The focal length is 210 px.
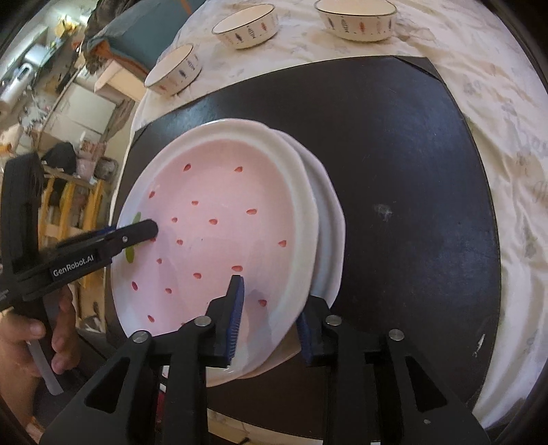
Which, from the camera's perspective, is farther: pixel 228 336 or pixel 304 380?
pixel 304 380

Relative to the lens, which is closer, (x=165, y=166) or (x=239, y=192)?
(x=239, y=192)

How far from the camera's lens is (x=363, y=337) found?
0.069 meters

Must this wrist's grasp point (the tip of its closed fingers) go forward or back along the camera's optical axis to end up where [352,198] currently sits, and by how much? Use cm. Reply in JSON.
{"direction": "forward", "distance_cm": 2.0}

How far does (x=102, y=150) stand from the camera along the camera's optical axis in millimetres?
1617

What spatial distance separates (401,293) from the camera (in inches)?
4.73

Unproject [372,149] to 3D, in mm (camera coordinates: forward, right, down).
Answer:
(148, 87, -64)

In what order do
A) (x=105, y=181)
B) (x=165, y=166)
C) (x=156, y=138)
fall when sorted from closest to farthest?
(x=165, y=166) < (x=156, y=138) < (x=105, y=181)

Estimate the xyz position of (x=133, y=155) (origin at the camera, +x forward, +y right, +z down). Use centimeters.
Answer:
(30.5, -23.3, -12.8)

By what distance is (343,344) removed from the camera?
2.46 inches

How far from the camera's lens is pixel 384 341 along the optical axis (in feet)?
0.208

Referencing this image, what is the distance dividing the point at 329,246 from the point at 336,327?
5.1cm

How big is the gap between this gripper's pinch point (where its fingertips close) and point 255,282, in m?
0.009

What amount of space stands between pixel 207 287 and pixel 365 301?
0.119m

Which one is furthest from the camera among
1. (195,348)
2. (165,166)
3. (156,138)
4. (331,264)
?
(156,138)

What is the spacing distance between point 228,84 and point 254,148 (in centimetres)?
18.5

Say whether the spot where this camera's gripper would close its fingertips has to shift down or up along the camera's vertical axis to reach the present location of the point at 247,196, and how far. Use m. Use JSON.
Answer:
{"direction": "up", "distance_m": 0.059}

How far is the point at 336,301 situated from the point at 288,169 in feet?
0.315

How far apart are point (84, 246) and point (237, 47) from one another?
349 mm

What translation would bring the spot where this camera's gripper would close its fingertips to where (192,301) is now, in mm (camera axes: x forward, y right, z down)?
(28, -60, 23)

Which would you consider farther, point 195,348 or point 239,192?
point 239,192

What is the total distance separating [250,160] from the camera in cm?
14.4

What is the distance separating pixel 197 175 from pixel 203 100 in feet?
0.526

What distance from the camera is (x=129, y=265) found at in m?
0.171

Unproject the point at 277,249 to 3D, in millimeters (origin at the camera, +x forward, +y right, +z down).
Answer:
(127, 7, 13)

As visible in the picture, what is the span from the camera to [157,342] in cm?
6.8

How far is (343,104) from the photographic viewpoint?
0.547 feet
